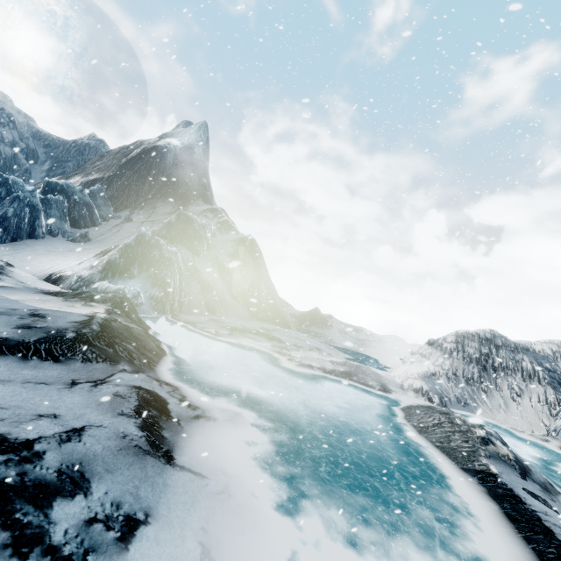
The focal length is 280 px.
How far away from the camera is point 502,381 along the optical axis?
1748cm

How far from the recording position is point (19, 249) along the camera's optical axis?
22.3 metres

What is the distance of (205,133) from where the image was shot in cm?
5675

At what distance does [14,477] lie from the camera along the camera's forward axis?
10.6 feet

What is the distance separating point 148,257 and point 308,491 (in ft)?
72.5

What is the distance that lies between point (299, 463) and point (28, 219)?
3098 centimetres

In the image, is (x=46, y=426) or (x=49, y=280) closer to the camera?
(x=46, y=426)

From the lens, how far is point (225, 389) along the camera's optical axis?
9.46 m

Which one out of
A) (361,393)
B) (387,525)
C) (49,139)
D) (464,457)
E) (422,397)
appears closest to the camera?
(387,525)

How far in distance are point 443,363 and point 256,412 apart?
15.4 m

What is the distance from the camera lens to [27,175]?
2259 inches

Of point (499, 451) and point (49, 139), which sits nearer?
point (499, 451)

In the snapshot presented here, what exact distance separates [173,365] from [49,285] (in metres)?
14.3

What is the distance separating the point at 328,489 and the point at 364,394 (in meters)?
8.95

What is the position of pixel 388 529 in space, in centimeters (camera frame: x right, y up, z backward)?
(190, -437, -491)

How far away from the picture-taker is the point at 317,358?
57.4ft

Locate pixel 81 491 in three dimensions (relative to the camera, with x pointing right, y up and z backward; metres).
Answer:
(-2.44, -2.59, -3.45)

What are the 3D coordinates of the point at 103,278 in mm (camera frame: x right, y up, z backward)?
(-12426, 154, -19734)

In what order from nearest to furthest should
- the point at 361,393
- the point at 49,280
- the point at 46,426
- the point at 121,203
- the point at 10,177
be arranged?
the point at 46,426 → the point at 361,393 → the point at 49,280 → the point at 10,177 → the point at 121,203

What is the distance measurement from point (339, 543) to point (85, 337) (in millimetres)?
7853

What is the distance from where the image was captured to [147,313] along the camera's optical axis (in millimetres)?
18625

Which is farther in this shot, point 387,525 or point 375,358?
point 375,358

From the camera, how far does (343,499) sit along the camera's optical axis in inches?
213
